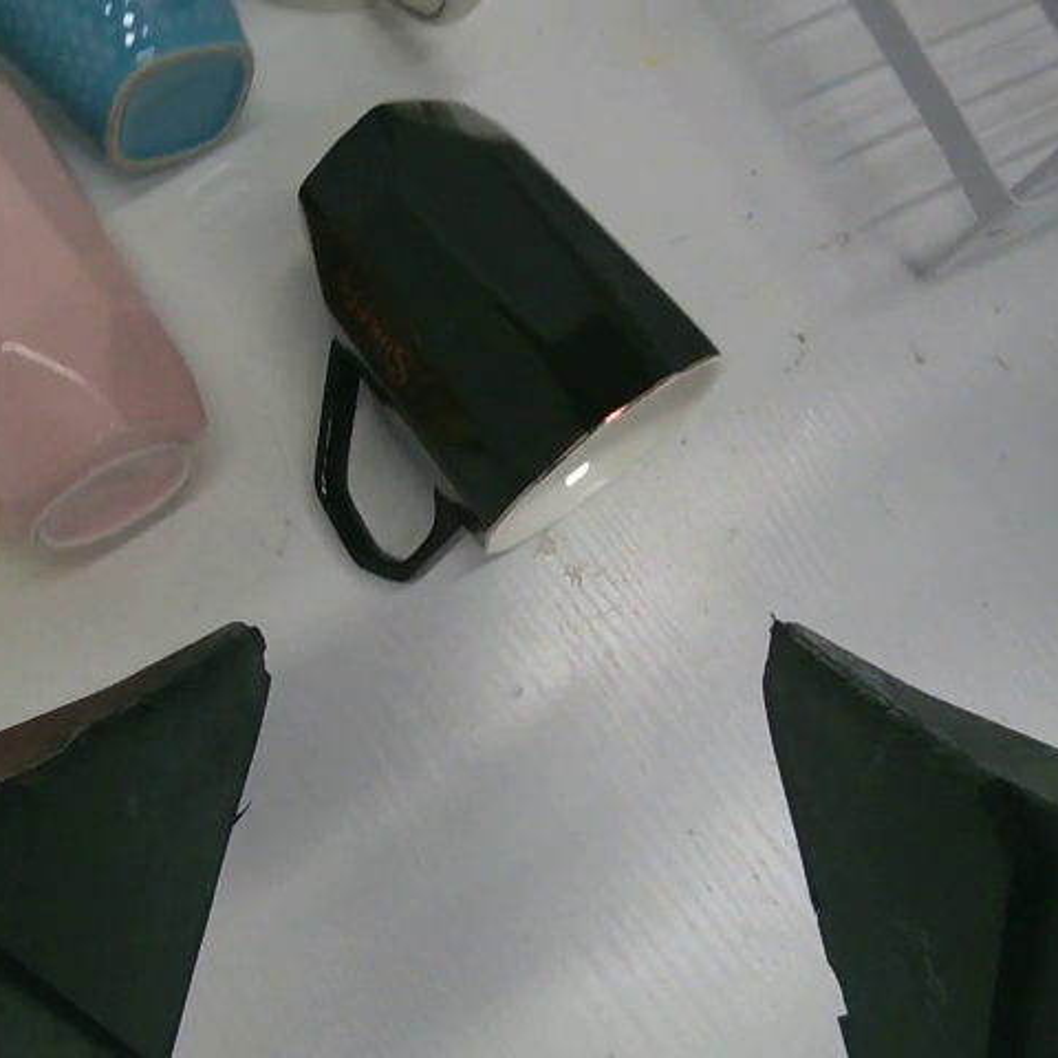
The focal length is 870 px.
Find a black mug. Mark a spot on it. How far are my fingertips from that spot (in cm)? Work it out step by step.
Where the fingertips would meet: at (517, 643), depth ≈ 14.9 cm
Black mug: at (532, 358), depth ≈ 20.6 cm
Forward = object depth - fingertip depth = 20.6 - 14.9 = 5.7 cm
Right of the fingertips ≈ 0.4 cm
Down from the fingertips ≈ -6.1 cm
Total distance = √(forward² + right² + down²) = √(5.7² + 0.4² + (-6.1)²) = 8.4 cm
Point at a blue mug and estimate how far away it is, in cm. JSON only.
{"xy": [146, 76], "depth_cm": 24.0}
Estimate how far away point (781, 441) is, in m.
0.290
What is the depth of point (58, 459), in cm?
20.6
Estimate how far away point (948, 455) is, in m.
0.294
